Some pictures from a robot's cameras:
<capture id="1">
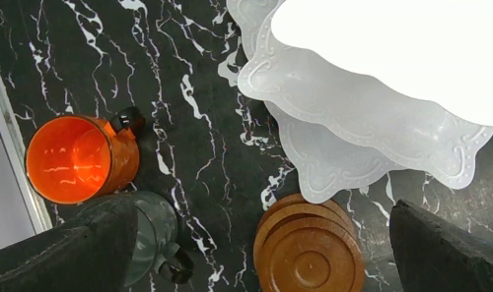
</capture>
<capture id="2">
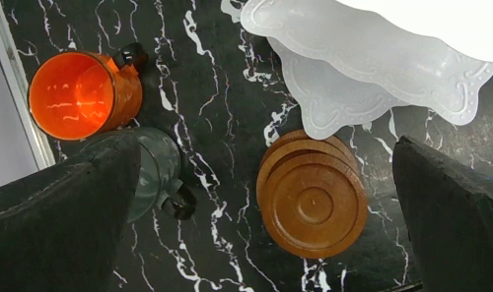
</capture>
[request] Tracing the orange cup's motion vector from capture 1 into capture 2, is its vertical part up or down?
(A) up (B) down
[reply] (A) up
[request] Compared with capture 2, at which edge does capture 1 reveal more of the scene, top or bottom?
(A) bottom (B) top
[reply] (B) top
